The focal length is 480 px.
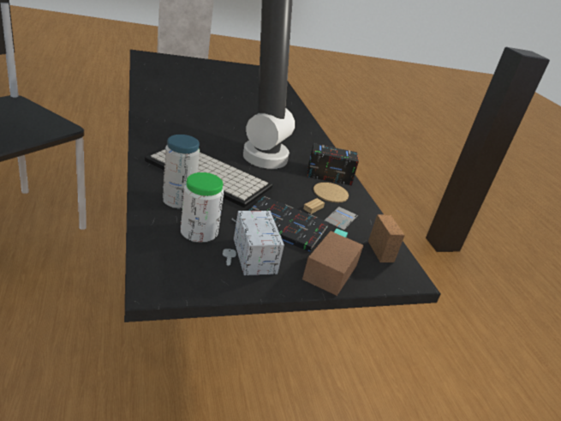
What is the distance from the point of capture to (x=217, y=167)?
1247mm

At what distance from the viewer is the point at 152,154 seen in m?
1.245

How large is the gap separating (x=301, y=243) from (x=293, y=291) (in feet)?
0.476

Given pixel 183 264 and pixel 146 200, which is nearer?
pixel 183 264

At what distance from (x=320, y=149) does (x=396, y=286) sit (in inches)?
18.71

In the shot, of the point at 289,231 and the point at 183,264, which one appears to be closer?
the point at 183,264

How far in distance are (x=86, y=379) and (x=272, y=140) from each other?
939 millimetres

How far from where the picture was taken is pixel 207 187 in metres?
0.939

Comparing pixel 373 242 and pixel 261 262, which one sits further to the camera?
pixel 373 242

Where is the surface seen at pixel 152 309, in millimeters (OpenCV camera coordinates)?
(-215, 167, 828)

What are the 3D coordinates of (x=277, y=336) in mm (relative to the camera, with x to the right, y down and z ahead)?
(-9, 467, 1791)

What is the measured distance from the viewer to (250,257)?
0.917 m

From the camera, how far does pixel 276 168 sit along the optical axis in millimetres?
1330

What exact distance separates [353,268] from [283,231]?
0.578 feet

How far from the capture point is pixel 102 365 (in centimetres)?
156.5

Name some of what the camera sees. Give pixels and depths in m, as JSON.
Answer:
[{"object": "book", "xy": [294, 224], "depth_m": 1.094}, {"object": "box", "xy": [258, 243], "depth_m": 0.910}]

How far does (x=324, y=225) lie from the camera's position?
1.114m

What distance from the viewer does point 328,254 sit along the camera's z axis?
3.107 ft
